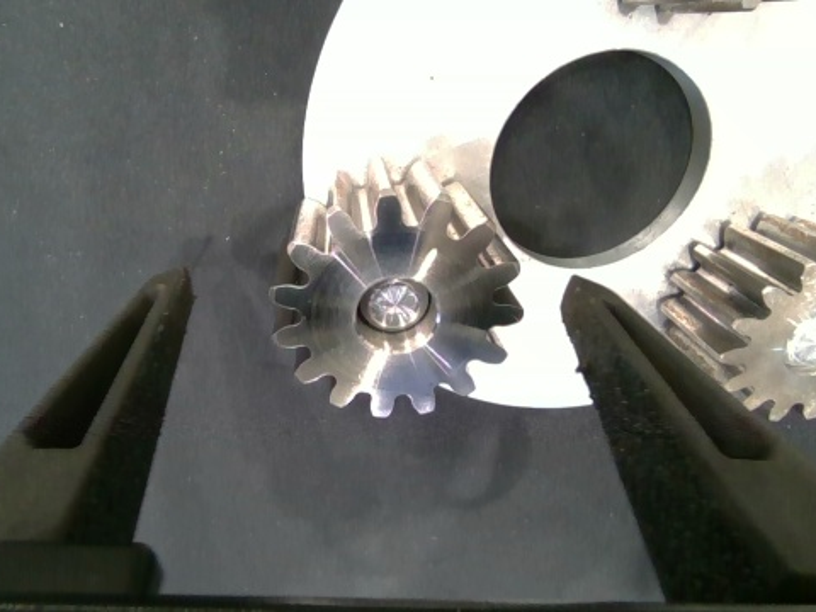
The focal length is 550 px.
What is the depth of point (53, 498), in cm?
7.0
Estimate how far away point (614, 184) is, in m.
0.14
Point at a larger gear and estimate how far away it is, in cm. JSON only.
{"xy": [770, 313], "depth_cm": 11.6}
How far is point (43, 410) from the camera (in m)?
0.08
